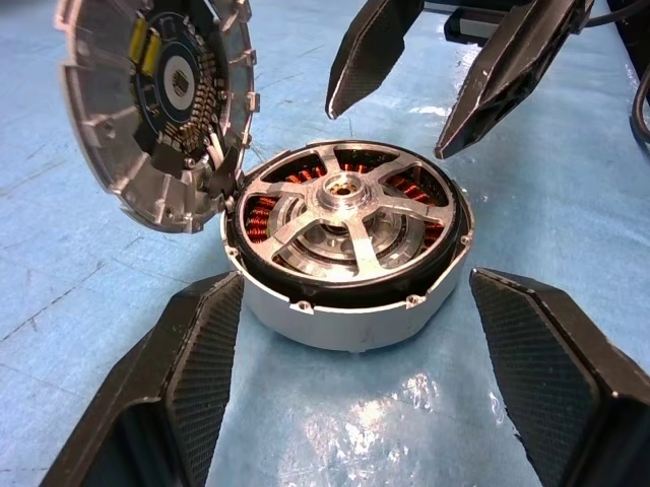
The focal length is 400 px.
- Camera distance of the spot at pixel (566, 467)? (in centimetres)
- 6.6 centimetres.
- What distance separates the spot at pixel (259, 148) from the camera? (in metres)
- 0.235 metres.
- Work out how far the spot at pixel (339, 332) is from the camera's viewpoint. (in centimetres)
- 12.8 centimetres.
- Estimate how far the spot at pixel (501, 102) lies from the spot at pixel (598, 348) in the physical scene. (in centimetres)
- 8.1 centimetres.
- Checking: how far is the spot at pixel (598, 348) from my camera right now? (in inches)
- 2.6 inches.
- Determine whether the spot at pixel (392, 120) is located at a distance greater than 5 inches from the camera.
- Yes.
